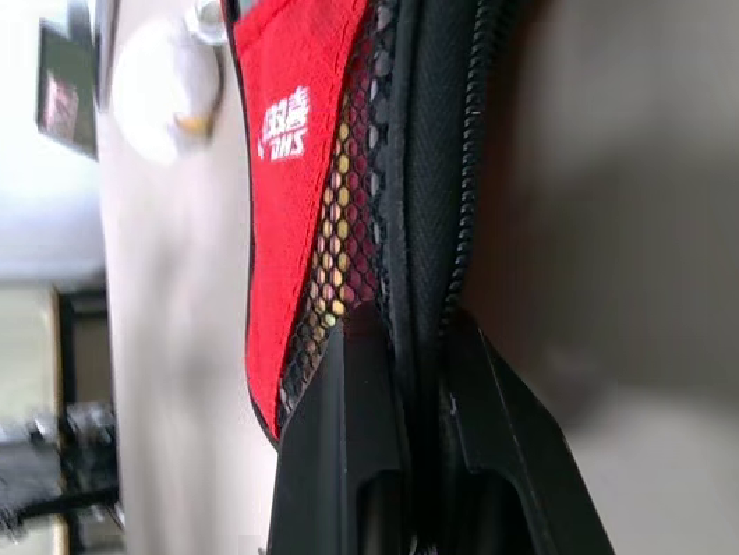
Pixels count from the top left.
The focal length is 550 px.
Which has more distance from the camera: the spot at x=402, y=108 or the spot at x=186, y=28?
The spot at x=186, y=28
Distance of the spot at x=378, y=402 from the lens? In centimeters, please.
Around 6.6 cm
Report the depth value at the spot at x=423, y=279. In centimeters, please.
Around 7.2 cm
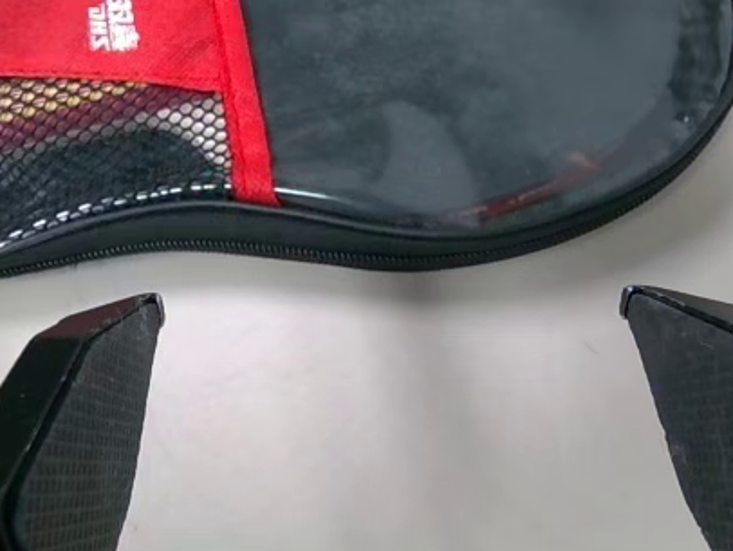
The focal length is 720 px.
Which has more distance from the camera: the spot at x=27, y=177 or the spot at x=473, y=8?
The spot at x=473, y=8
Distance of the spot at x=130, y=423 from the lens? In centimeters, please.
Around 9.0 cm
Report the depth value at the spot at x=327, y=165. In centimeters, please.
Around 19.4 cm
